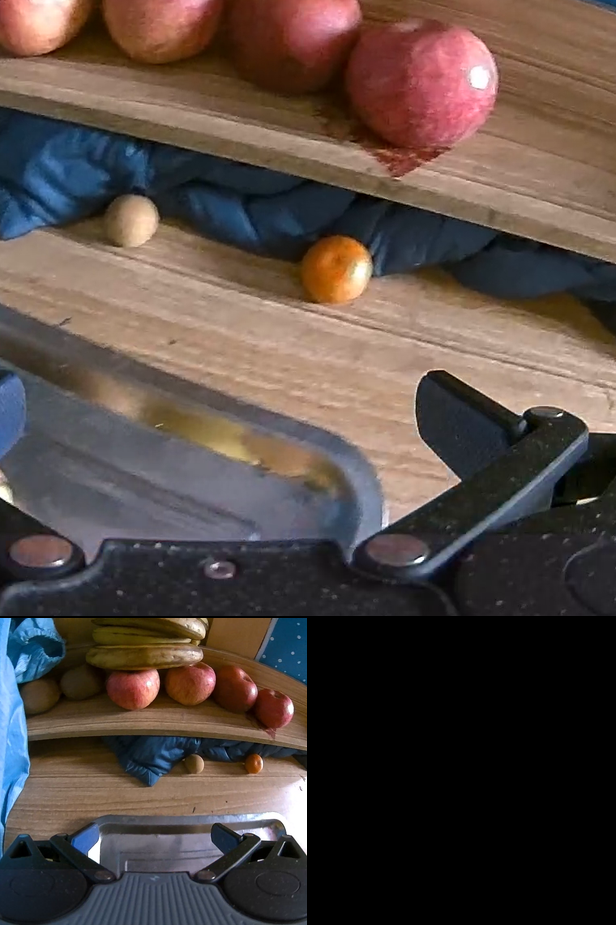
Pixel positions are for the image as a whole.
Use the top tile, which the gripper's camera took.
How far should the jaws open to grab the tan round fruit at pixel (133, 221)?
~1.2 inches
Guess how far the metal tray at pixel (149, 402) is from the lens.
~10.2 inches
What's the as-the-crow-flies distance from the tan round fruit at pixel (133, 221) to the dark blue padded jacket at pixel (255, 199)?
~2.5 inches
